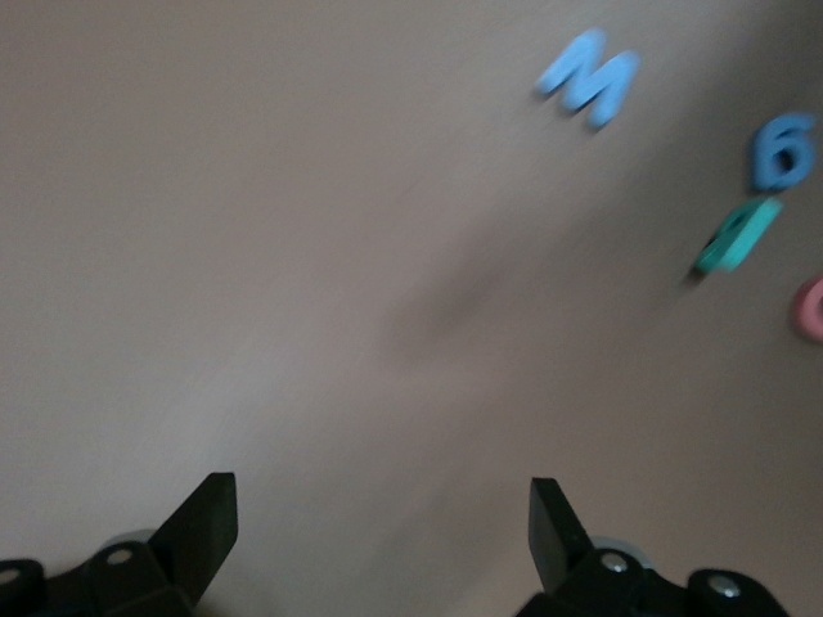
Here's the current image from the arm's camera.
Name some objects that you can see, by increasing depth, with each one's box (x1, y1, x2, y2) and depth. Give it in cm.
teal green letter: [694, 198, 782, 274], 22.5 cm
light blue letter M: [536, 28, 640, 129], 23.4 cm

